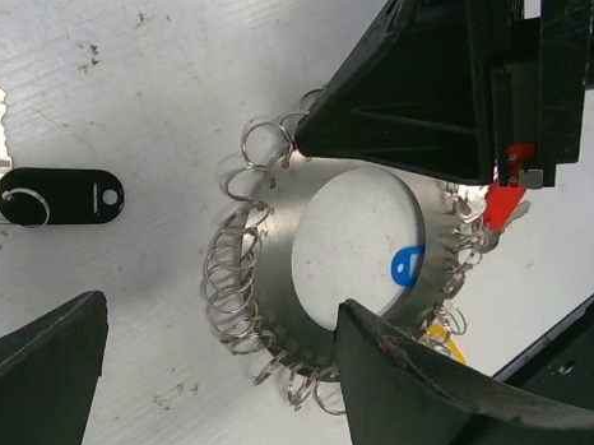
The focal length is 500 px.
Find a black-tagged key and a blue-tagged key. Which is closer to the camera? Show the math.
Black-tagged key: at (32, 195), depth ≈ 18.8 cm
Blue-tagged key: at (407, 262), depth ≈ 27.9 cm
Comparison: 18.8 < 27.9
Closer to the camera: black-tagged key
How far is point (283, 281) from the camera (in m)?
0.25
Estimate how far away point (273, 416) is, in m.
0.26
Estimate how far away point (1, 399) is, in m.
0.09
